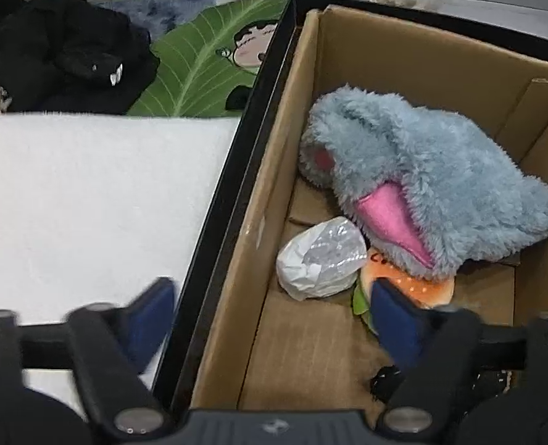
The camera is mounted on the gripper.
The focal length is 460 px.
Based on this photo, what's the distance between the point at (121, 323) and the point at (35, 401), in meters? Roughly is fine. 0.04 m
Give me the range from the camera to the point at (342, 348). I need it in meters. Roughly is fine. 0.22 m
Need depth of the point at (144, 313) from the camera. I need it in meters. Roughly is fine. 0.11 m
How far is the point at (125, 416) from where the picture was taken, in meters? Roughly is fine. 0.06 m
